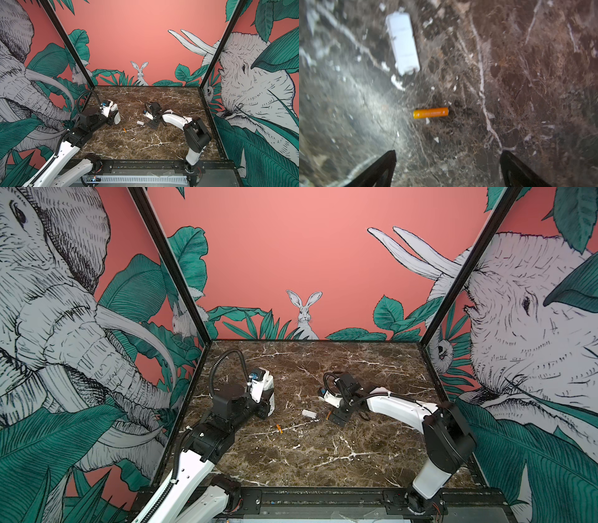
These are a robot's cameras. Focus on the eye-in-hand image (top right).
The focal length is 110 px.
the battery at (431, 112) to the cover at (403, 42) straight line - 8 cm
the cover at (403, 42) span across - 3 cm
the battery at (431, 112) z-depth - 13 cm
